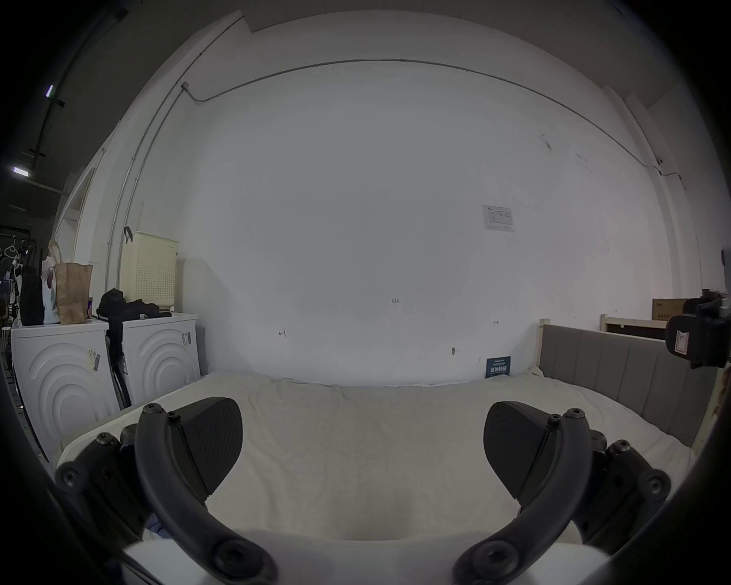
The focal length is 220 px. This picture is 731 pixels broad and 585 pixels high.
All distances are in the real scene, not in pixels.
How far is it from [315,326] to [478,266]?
99.9 cm

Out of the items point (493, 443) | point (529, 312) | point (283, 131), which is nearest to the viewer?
point (493, 443)

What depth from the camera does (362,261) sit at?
1180 mm

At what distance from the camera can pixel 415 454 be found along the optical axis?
0.517 metres

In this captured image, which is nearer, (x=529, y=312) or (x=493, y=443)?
(x=493, y=443)

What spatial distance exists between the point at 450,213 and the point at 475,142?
0.653 m

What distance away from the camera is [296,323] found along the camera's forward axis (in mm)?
1189

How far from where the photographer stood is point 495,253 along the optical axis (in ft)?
3.737

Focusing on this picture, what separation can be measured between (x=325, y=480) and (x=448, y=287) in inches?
41.69

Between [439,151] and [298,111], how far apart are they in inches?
43.67

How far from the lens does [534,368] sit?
101.1 centimetres

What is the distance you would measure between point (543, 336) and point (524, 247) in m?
0.566

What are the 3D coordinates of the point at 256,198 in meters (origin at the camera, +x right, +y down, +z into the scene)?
(-0.722, -0.625, 1.229)

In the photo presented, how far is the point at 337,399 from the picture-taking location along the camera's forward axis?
905mm

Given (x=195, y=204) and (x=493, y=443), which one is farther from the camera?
(x=195, y=204)

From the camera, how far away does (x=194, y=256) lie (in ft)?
4.104

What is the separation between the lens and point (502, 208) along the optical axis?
1.141 meters

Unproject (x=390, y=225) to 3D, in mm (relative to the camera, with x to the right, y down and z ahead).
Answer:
(140, -383, 1177)

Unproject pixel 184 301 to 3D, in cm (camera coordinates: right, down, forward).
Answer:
(-134.5, 6.1, 124.7)

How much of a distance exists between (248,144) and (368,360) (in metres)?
1.766

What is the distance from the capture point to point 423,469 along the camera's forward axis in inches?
17.57

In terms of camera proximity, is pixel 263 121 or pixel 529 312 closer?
pixel 529 312

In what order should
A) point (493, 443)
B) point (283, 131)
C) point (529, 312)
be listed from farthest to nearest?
1. point (283, 131)
2. point (529, 312)
3. point (493, 443)
